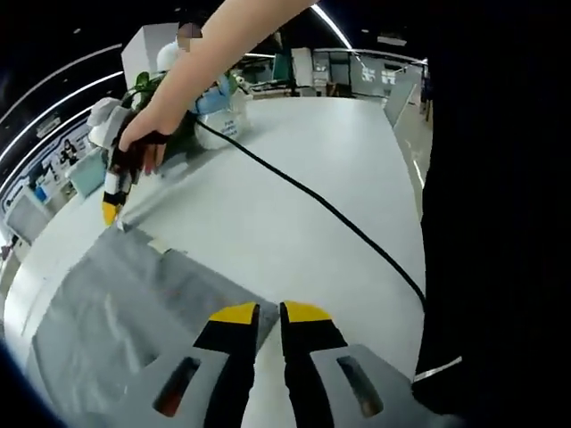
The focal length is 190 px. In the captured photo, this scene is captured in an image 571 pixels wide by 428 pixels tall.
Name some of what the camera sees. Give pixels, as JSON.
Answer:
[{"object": "towel", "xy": [125, 308]}]

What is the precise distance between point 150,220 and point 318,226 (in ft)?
0.800

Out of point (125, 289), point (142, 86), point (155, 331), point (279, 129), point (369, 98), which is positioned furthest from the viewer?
point (369, 98)

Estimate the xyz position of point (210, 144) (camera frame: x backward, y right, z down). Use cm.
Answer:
(-41.3, -16.0, -17.6)

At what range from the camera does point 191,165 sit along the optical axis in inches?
14.91

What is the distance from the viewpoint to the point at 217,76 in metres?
0.160

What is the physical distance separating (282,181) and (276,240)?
11.3 cm

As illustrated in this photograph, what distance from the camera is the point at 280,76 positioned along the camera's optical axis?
4.160 feet

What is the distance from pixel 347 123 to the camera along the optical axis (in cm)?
50.3

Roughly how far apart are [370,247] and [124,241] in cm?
32.6

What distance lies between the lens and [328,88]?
16.203ft

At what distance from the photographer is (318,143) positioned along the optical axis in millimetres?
381

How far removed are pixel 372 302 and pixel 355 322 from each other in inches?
0.87

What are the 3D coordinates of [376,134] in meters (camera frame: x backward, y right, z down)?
(-0.418, 0.265, -0.220)

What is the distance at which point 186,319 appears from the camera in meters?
0.130

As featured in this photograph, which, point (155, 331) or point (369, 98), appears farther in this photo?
point (369, 98)

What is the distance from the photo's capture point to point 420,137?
2.964 m

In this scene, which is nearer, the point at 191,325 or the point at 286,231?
the point at 191,325
